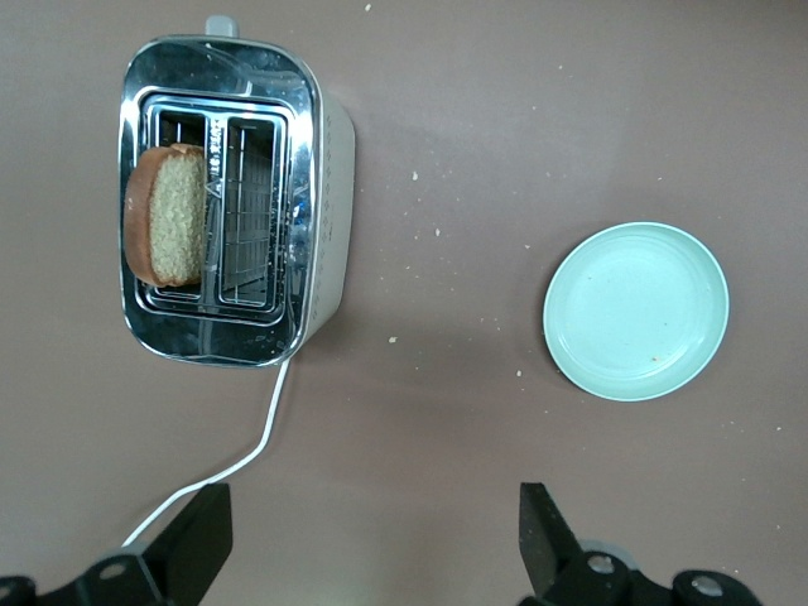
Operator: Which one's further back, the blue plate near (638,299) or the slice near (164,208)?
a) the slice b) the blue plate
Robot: b
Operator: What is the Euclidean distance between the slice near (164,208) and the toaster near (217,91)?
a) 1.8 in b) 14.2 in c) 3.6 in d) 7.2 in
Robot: c
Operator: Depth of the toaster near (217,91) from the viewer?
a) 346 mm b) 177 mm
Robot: a
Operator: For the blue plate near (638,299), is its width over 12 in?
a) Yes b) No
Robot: b
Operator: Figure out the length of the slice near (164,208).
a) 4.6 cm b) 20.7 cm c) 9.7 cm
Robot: c
